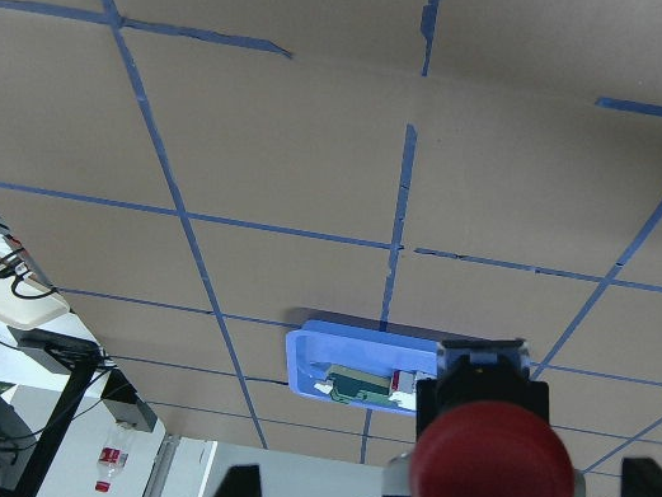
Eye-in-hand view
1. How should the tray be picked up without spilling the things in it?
Grip it firmly by the rim and keep it level while lifting.
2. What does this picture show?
A robot gripper is over a brown surface marked with a grid of tape, with a plastic tray holding a few small items and a bottle off to one side.
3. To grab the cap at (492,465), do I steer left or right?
right
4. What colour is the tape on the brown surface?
Blue
